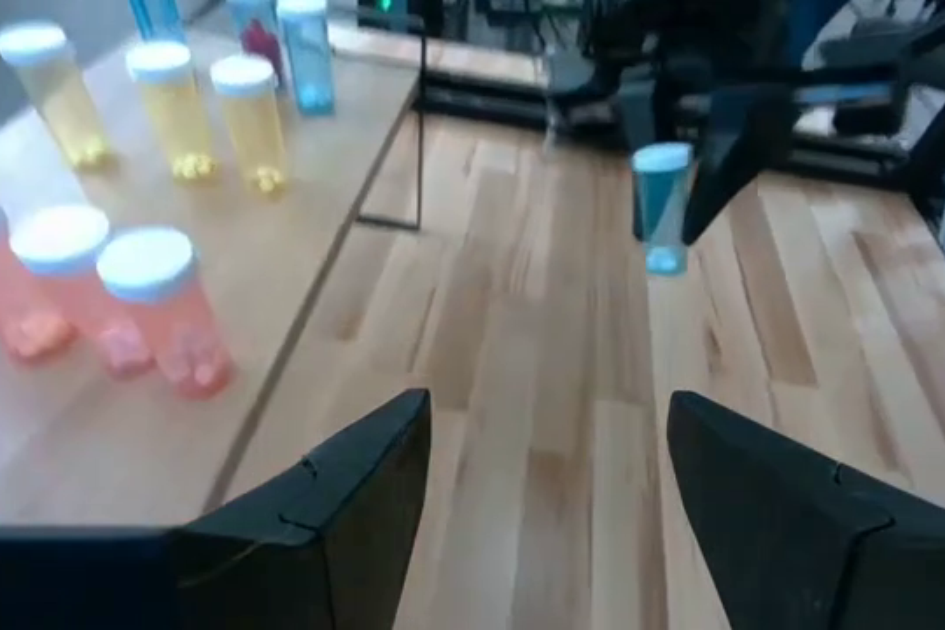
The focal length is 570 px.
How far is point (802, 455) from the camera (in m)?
0.078
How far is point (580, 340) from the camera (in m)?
0.439
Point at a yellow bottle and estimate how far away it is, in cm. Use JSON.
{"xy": [34, 44], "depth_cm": 24.8}
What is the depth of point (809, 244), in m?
0.558
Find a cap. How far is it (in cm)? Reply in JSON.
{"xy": [146, 261], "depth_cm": 17.0}
